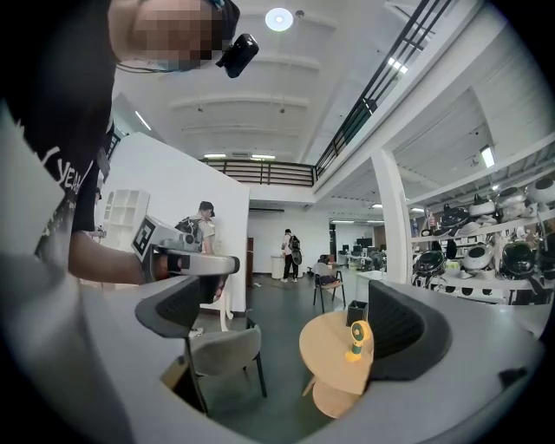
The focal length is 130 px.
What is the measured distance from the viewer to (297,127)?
16.007 ft

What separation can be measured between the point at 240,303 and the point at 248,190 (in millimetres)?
1785

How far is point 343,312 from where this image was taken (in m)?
0.678

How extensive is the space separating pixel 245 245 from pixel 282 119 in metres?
5.187

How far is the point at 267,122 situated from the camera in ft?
15.497

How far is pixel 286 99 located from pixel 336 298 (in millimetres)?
6142

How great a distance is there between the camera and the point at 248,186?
3.601 meters

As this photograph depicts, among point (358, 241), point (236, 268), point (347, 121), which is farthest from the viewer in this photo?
point (358, 241)

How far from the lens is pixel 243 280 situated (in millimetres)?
1819

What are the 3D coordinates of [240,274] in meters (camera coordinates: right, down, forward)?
(-0.573, 0.816, 1.831)

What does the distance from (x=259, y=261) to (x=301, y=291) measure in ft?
6.315

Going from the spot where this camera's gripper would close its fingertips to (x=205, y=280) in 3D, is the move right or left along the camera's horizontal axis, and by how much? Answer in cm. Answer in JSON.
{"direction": "left", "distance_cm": 11.0}

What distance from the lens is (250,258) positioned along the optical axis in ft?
10.863

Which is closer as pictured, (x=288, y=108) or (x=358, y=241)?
(x=288, y=108)

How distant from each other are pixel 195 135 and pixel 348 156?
676.2 cm

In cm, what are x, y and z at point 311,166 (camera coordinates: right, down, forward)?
(104.7, -172.7, 399.7)

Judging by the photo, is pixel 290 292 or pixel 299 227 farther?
pixel 299 227

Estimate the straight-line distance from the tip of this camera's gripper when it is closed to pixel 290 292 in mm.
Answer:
3165

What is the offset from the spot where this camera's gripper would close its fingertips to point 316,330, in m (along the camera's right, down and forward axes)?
(0.195, 0.500, 0.420)

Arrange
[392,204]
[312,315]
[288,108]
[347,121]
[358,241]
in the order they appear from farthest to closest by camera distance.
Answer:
[358,241] → [288,108] → [347,121] → [312,315] → [392,204]

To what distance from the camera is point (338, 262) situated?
5253mm

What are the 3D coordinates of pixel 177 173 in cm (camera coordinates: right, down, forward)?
(-182.0, -83.5, 193.6)

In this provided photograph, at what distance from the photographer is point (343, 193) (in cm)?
357.2

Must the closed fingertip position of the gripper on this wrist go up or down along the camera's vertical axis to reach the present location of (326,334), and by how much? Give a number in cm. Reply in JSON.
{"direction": "down", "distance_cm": 49.6}

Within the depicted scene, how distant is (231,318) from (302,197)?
129.35 inches

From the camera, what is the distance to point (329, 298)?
238.9cm
